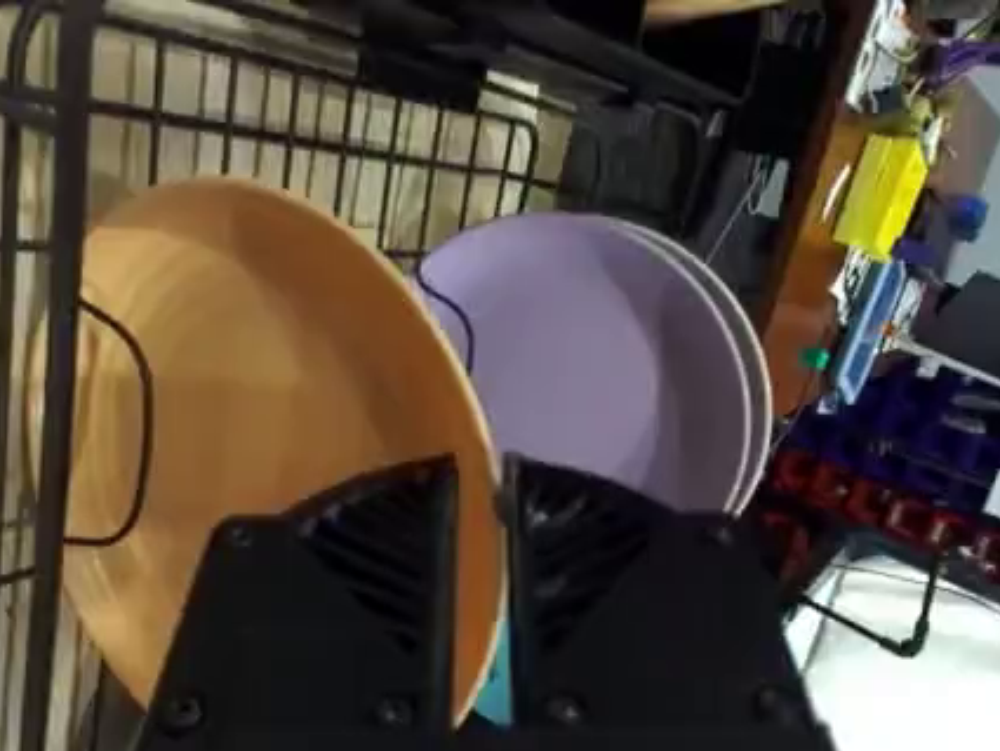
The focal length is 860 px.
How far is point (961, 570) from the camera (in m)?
2.100
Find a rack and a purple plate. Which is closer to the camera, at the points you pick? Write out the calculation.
Rack: at (116, 102), depth ≈ 26.9 cm
Purple plate: at (608, 375), depth ≈ 38.3 cm
Compare the depths: 26.9 < 38.3
Answer: rack
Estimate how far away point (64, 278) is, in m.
0.176
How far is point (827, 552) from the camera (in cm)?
231.2
